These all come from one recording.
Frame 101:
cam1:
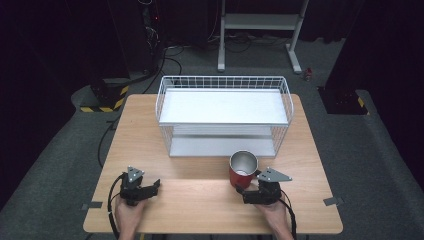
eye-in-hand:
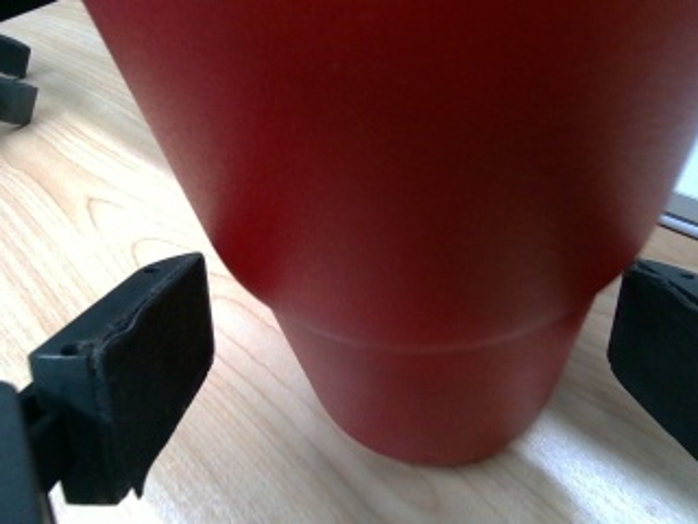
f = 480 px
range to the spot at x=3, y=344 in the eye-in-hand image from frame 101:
6.8 in
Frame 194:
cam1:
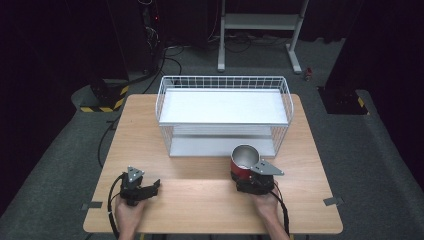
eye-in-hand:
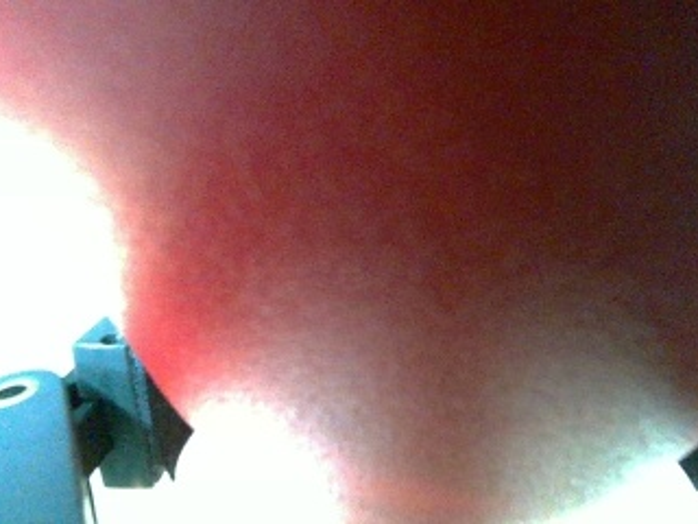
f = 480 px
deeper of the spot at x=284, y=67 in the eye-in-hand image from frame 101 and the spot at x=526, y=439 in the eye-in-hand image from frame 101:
the spot at x=526, y=439 in the eye-in-hand image from frame 101
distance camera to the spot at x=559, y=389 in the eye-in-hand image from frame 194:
2.0 in
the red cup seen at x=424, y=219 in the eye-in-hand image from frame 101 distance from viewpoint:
2.0 in
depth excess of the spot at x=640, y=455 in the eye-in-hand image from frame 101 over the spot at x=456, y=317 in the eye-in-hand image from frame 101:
2.1 in
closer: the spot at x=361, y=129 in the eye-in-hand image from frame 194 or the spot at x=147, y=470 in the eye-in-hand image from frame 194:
the spot at x=361, y=129 in the eye-in-hand image from frame 194
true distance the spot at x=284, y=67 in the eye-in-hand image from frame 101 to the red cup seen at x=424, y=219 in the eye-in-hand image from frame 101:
0.8 in
